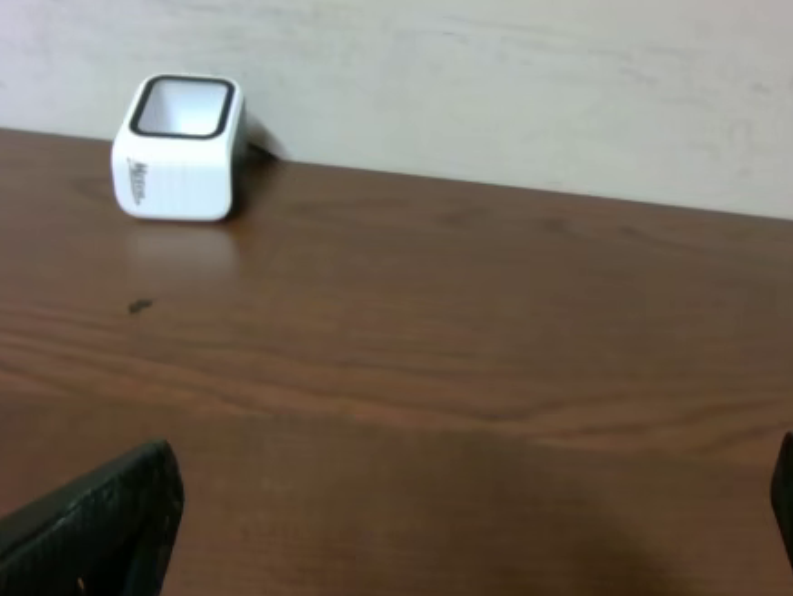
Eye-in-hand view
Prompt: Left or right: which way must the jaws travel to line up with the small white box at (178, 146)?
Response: Confirmed: left.

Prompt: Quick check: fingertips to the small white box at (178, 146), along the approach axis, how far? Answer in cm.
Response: Still 37.6 centimetres.

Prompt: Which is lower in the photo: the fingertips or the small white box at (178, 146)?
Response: The fingertips are lower in the photo.

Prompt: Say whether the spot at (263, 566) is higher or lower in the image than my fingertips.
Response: The spot at (263, 566) is lower in the image.

